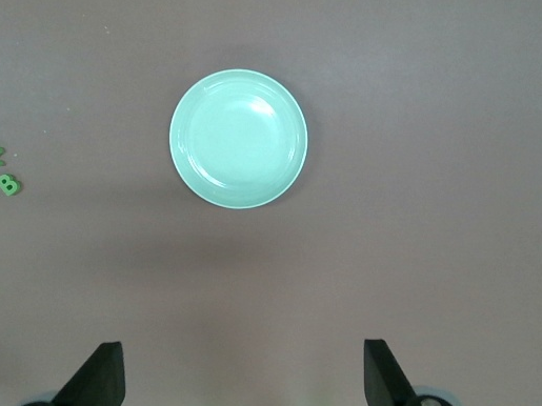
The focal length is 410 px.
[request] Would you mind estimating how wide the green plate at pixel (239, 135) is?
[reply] 19.6 centimeters.
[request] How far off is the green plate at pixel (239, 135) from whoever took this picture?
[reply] 60.1 centimeters.
